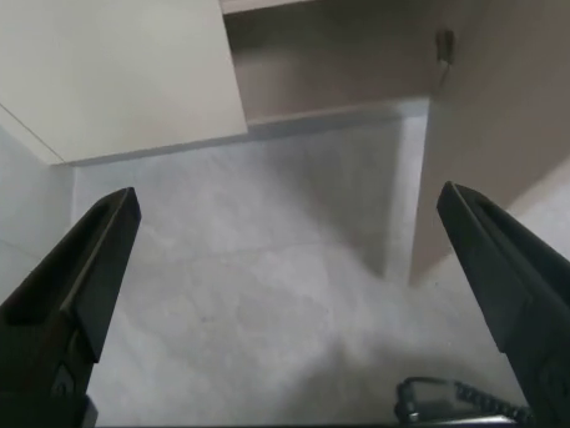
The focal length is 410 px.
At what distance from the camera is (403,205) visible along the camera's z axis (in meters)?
0.924

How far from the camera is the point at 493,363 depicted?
0.777 metres

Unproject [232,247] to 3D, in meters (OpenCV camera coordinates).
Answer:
(-0.119, 0.076, 0.902)

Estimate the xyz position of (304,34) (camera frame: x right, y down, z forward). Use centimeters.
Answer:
(4.5, -42.2, 95.7)

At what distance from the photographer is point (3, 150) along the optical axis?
715mm

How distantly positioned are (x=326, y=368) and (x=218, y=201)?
43.6 centimetres

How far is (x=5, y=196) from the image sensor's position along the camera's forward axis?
70.7 centimetres

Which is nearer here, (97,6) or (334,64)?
(97,6)

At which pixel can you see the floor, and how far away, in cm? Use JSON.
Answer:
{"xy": [262, 312], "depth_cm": 84.3}

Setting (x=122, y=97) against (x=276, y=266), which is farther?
(x=276, y=266)

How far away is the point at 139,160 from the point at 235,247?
342 mm

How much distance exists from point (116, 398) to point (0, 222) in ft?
1.339

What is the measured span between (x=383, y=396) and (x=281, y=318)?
24.2 centimetres

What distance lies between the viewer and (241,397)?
78.2 cm

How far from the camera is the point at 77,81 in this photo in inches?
26.22

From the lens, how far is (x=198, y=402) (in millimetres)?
781

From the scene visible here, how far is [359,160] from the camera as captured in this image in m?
0.974

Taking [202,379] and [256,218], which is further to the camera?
[256,218]
